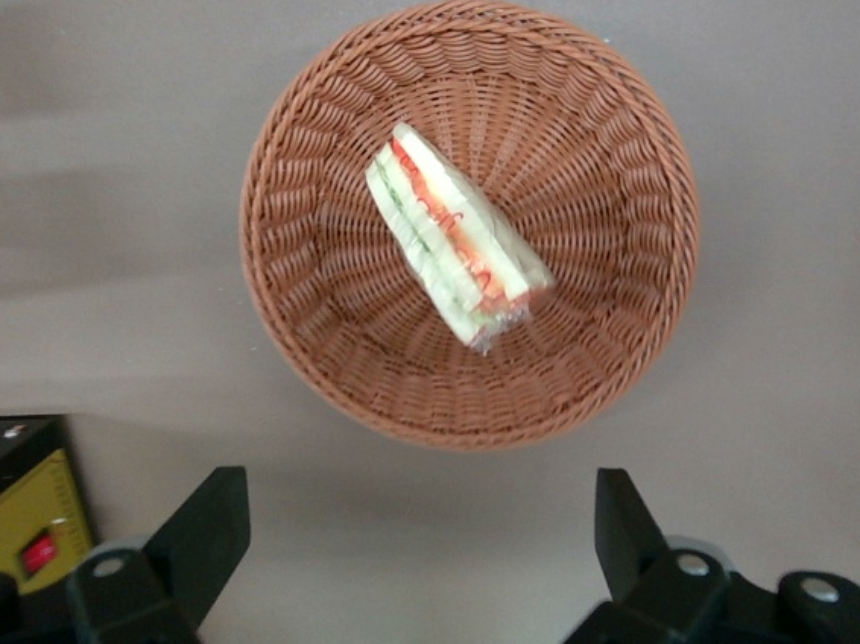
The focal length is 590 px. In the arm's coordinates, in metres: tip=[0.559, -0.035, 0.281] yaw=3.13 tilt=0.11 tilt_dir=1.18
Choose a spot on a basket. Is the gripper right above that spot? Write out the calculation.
Basket: pixel (307, 310)
Going straight down, the gripper lands at: (458, 307)
Gap right in the image ≈ -0.112 m
Gap up in the image ≈ -0.030 m
Image right, in the arm's axes = (cos(yaw), sin(yaw)) = (cos(3.13), sin(3.13)) = (-1.000, 0.012)
Image up, in the arm's axes = (-sin(yaw), cos(yaw)) = (-0.012, -1.000)
Move = gap right · image right + gap up · image up = -0.112 · (-1.000, 0.012) + (-0.030) · (-0.012, -1.000) = (0.112, 0.029) m
New position = tip + move = (0.559, -0.035) + (0.112, 0.029) = (0.671, -0.006) m
Distance to move = √(0.112² + 0.029²) = 0.116 m
Lined up (within 0.02 m)? 0.116 ≥ 0.02, so no
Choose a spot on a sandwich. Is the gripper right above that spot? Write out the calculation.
Sandwich: pixel (455, 254)
Going straight down, the gripper lands at: (458, 307)
Gap right in the image ≈ -0.002 m
Gap up in the image ≈ 0.026 m
Image right, in the arm's axes = (cos(yaw), sin(yaw)) = (cos(3.13), sin(3.13)) = (-1.000, 0.012)
Image up, in the arm's axes = (-sin(yaw), cos(yaw)) = (-0.012, -1.000)
Move = gap right · image right + gap up · image up = -0.002 · (-1.000, 0.012) + 0.026 · (-0.012, -1.000) = (0.002, -0.026) m
New position = tip + move = (0.559, -0.035) + (0.002, -0.026) = (0.561, -0.061) m
Distance to move = √(0.002² + (-0.026)²) = 0.026 m
Lined up (within 0.02 m)? 0.026 ≥ 0.02, so no
